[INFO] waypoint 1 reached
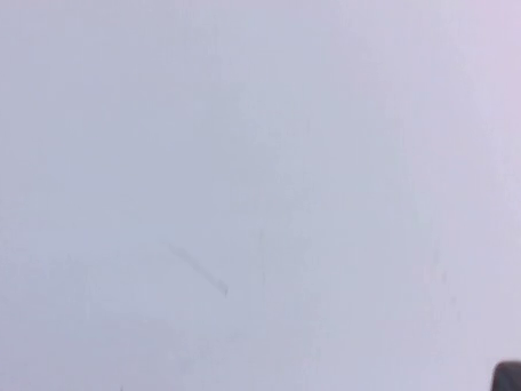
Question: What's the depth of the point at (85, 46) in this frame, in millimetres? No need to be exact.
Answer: approximately 536 mm

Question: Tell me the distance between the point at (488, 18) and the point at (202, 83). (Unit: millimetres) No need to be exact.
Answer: approximately 227 mm

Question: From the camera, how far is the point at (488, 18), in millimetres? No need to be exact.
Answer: approximately 546 mm

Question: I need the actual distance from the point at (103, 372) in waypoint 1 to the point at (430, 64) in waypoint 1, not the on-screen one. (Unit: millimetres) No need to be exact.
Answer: approximately 385 mm

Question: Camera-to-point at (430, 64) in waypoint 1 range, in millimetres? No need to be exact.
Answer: approximately 554 mm

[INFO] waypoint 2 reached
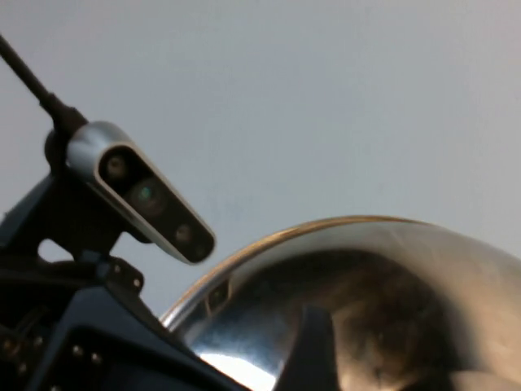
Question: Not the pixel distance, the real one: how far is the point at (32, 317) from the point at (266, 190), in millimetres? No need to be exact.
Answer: approximately 333 mm

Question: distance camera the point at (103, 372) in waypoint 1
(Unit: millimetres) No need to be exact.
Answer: approximately 619 mm

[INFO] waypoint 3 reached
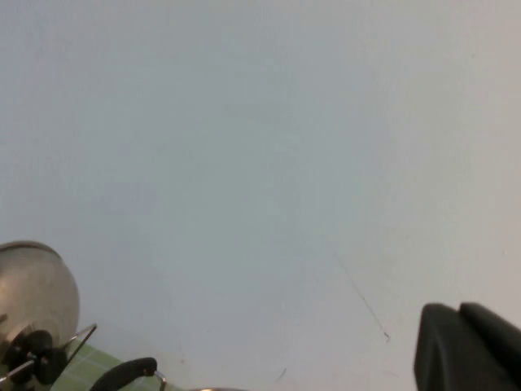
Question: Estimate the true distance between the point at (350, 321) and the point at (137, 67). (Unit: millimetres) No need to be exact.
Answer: approximately 375 mm

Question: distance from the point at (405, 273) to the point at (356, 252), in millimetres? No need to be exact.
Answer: approximately 56 mm

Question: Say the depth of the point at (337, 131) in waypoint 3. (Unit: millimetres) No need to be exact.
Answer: approximately 516 mm

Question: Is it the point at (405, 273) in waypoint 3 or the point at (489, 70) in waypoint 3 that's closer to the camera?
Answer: the point at (489, 70) in waypoint 3

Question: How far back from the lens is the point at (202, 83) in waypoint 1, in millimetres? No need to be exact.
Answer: approximately 550 mm

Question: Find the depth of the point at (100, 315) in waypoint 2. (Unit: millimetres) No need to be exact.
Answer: approximately 129 mm

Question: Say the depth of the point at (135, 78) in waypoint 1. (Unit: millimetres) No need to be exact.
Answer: approximately 546 mm

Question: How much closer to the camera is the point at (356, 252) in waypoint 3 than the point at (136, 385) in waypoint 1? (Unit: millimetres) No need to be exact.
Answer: 91 mm

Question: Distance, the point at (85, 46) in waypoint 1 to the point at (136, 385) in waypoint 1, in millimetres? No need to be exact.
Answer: approximately 301 mm

